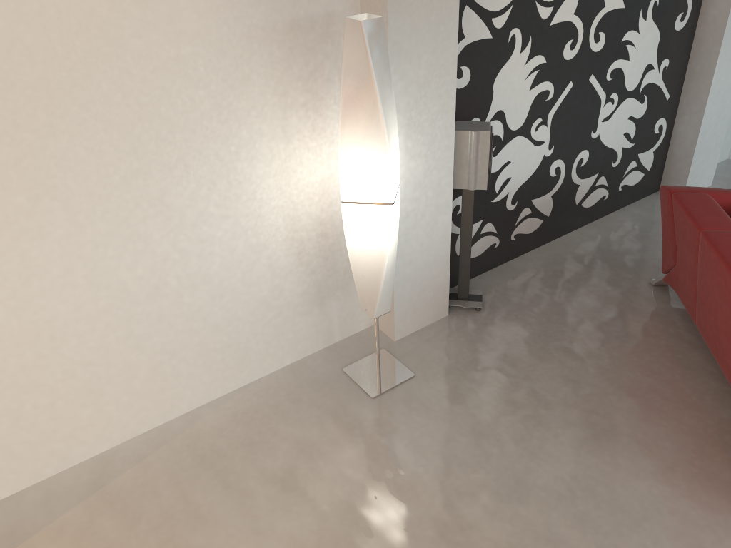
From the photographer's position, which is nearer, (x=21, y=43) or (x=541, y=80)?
(x=21, y=43)

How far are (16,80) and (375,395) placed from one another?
2060 millimetres

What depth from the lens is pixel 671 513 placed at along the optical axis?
2564 mm

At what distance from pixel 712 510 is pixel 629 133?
8.93ft

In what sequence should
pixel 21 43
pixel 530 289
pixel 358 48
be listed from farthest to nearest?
pixel 530 289
pixel 358 48
pixel 21 43

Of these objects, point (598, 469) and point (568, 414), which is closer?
point (598, 469)

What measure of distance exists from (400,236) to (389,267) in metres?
0.35

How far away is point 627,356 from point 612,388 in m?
0.29

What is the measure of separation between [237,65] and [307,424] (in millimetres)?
1667

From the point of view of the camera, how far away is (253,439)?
2.99m

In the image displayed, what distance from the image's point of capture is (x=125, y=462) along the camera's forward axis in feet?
9.55

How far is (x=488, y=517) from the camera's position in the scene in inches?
102

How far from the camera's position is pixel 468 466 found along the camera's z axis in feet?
9.21

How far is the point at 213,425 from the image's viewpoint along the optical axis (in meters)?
3.08

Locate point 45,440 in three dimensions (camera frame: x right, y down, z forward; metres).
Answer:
(-1.40, 0.73, 2.76)

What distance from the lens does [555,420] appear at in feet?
9.89

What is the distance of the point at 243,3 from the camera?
246cm

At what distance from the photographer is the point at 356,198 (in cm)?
268

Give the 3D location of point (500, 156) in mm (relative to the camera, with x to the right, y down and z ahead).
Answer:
(792, -691, 3728)

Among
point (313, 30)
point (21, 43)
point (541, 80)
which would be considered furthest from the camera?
point (541, 80)

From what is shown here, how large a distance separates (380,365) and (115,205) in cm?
158

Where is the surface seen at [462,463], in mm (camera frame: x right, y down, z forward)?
(434, 845, 2821)

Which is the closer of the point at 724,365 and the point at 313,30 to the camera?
the point at 313,30
